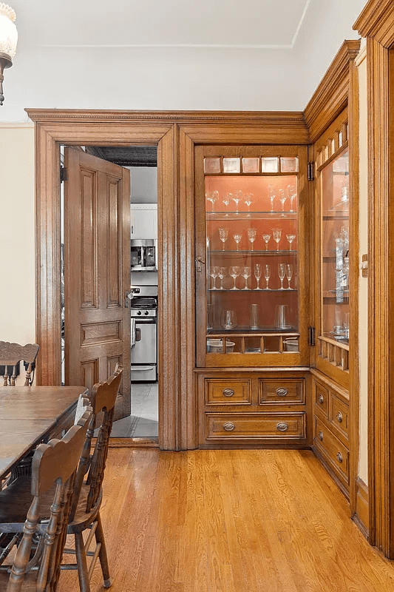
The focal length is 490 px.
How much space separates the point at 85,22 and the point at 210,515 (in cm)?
323

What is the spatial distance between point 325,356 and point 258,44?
2337mm

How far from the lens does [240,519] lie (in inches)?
103

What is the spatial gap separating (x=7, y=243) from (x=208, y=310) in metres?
1.59

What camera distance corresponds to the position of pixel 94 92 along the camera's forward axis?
3.70m

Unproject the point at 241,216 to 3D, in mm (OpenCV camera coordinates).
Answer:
(347, -621, 3836)

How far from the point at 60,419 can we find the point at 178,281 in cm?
183

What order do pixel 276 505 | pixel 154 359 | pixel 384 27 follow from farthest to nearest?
1. pixel 154 359
2. pixel 276 505
3. pixel 384 27

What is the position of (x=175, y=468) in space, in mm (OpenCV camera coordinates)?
(-146, 1174, 3338)

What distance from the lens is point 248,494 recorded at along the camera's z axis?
9.59ft

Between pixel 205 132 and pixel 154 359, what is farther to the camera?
pixel 154 359

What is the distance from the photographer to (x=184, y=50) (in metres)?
3.67

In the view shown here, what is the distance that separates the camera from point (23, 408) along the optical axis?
213 cm

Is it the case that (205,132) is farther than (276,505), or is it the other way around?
(205,132)

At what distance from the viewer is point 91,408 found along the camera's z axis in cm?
157

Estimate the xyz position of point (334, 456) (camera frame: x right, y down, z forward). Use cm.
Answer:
(87, 102, 311)

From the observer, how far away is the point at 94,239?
3.97 m

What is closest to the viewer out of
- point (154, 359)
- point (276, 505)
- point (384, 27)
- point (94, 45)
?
point (384, 27)

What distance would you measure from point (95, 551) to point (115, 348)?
234 centimetres

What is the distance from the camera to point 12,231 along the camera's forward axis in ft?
12.0

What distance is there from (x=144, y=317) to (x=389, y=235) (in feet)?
15.0

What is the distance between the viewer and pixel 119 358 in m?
4.29
